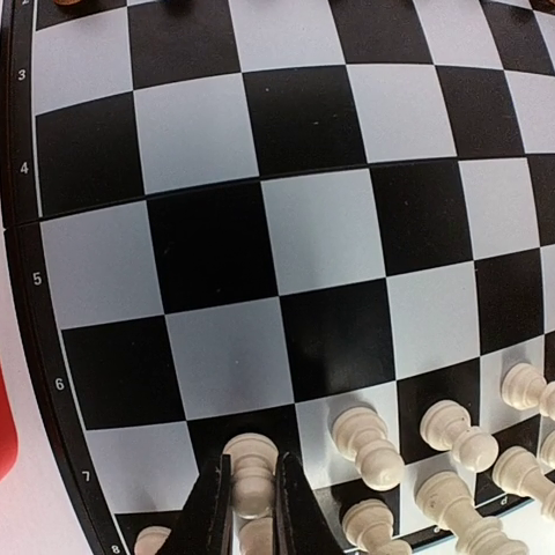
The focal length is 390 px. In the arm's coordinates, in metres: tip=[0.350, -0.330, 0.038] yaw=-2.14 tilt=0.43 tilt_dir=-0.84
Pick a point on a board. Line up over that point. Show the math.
Board: pixel (288, 213)
Going straight down, the gripper lands at: (249, 474)
Gap right in the picture: about 0.012 m
Gap up in the picture: about 0.068 m
Picture right, in the arm's axes = (cos(yaw), sin(yaw)) = (cos(-2.14), sin(-2.14)) = (-0.539, -0.842)
Picture up, in the arm's axes = (-sin(yaw), cos(yaw)) = (0.842, -0.539)
Move = gap right * picture right + gap up * picture up = 0.012 * (-0.539, -0.842) + 0.068 * (0.842, -0.539) = (0.051, -0.047) m
New position = tip + move = (0.350, -0.330) + (0.051, -0.047) = (0.401, -0.377) m
Distance to move = sqrt(0.051^2 + (-0.047)^2) = 0.069 m
Lined up before the move (within 0.02 m)? 0.069 >= 0.02, so no
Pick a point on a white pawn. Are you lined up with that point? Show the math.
White pawn: pixel (360, 430)
Going straight down, the gripper lands at: (249, 474)
Gap right in the picture: about 0.032 m
Gap up in the picture: about 0.008 m
Picture right, in the arm's axes = (cos(yaw), sin(yaw)) = (cos(-2.14), sin(-2.14)) = (-0.539, -0.842)
Picture up, in the arm's axes = (-sin(yaw), cos(yaw)) = (0.842, -0.539)
Move = gap right * picture right + gap up * picture up = 0.032 * (-0.539, -0.842) + 0.008 * (0.842, -0.539) = (-0.011, -0.031) m
New position = tip + move = (0.350, -0.330) + (-0.011, -0.031) = (0.339, -0.361) m
Distance to move = sqrt((-0.011)^2 + (-0.031)^2) = 0.033 m
Lined up (within 0.02 m)? 0.033 >= 0.02, so no
